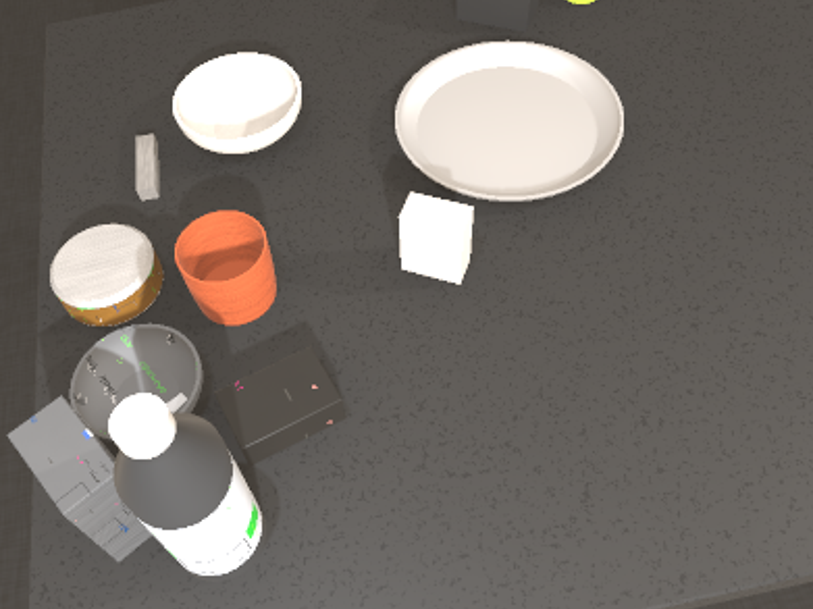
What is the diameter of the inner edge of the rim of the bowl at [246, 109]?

0.111 m

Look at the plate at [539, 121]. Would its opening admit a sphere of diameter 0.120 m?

yep

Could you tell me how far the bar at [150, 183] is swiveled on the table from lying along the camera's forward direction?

9°

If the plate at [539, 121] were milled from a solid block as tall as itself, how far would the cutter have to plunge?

0.014 m

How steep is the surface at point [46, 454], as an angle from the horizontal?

0°

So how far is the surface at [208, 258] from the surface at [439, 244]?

0.191 m

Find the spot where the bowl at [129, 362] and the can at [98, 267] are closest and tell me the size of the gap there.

0.026 m

